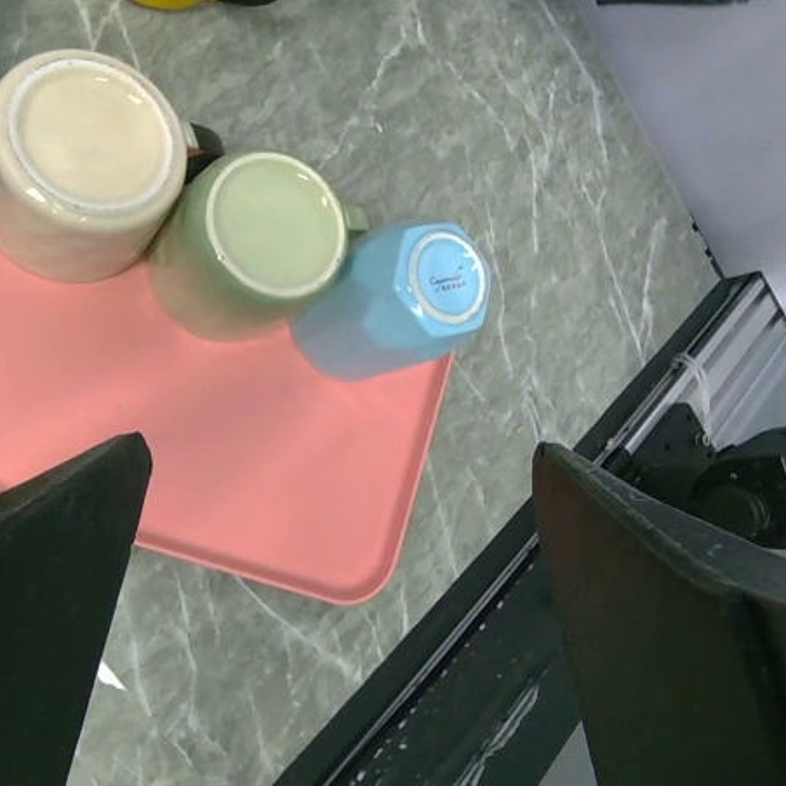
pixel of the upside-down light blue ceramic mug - (406, 305)
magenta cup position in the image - Not in frame.
